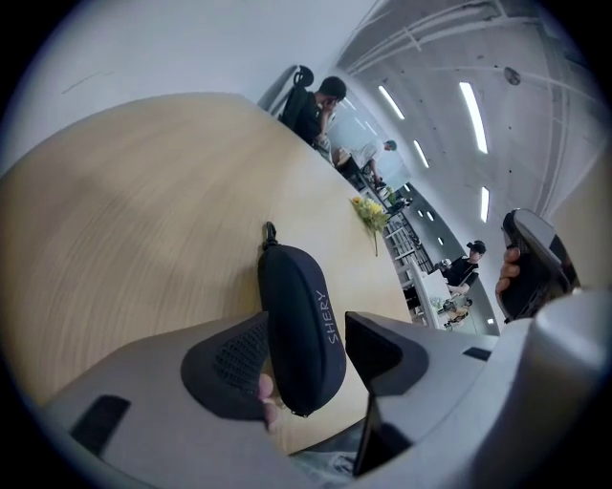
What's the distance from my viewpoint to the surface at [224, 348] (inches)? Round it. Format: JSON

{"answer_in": 2}

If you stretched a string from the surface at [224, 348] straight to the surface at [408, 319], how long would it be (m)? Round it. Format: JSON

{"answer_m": 0.63}

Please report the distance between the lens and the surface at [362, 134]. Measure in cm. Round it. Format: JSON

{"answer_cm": 399}

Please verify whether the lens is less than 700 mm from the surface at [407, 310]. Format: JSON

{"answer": true}

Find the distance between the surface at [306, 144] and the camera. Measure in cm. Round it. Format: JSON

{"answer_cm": 70}

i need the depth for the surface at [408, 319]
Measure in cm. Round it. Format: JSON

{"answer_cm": 44}

